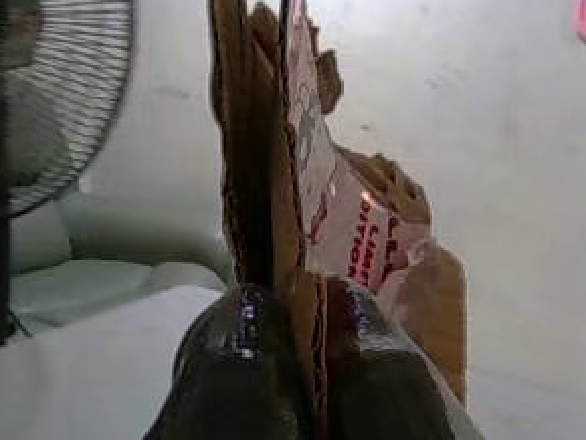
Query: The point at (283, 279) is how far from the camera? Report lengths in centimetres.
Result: 9.0 centimeters
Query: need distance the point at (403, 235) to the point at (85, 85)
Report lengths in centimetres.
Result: 65.7 centimeters
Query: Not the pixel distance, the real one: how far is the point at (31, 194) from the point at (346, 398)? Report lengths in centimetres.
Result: 81.0 centimeters
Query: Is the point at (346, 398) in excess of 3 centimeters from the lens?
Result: yep
